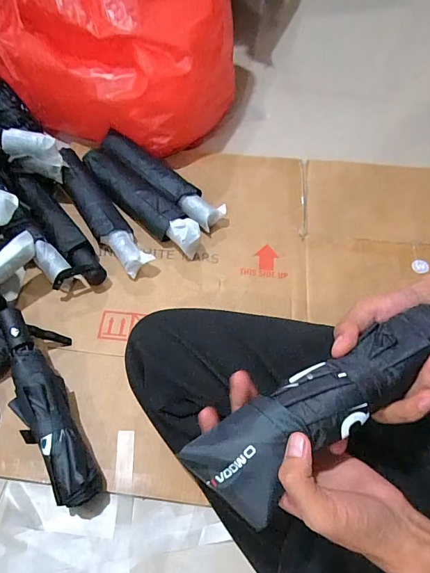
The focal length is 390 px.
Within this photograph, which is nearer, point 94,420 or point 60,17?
point 94,420

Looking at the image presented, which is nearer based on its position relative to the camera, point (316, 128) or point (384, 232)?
point (384, 232)

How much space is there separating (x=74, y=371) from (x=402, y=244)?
1.920ft

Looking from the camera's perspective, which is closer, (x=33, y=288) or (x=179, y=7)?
(x=33, y=288)

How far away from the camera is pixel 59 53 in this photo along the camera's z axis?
0.724m

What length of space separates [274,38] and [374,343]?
1413 millimetres

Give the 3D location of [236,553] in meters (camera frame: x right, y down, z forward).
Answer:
(0.026, 0.326, 0.434)

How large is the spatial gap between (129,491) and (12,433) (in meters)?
0.180

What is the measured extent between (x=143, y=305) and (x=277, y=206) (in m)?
0.312

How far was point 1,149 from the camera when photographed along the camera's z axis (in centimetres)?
65.9

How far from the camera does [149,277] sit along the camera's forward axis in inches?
25.54

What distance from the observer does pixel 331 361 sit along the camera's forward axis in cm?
30.5

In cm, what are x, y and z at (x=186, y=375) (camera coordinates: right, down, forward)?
(-3.2, 9.9, 41.0)

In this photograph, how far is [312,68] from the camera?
1123 millimetres

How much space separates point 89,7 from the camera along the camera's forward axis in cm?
68.9

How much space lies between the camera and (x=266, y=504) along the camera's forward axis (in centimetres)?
26.9

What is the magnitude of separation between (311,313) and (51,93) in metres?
0.628

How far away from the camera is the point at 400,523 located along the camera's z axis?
0.887 ft

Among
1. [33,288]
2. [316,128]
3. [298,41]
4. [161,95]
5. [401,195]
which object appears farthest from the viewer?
[298,41]

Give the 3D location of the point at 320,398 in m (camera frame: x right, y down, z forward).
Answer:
(0.076, 0.084, 0.285)

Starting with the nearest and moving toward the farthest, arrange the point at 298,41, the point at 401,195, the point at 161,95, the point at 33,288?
the point at 33,288, the point at 161,95, the point at 401,195, the point at 298,41

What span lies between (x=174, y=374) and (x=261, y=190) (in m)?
0.461

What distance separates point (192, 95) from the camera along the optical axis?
2.438ft
